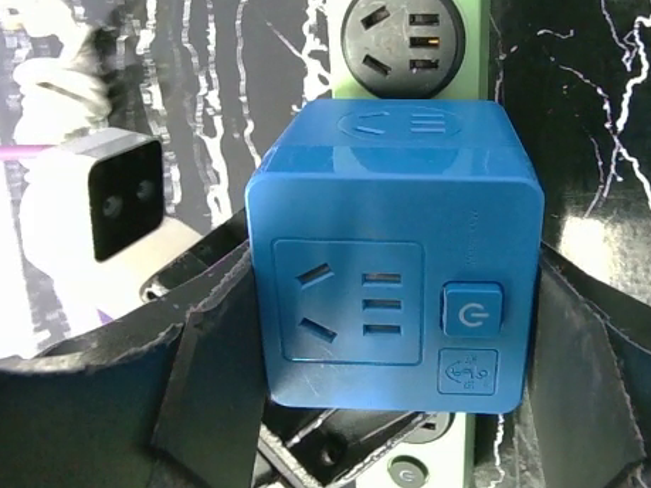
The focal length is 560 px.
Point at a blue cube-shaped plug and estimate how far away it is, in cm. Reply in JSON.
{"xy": [394, 210], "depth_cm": 10.4}
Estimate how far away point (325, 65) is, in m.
0.27
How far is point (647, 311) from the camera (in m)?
0.09
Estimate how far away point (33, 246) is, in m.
0.20
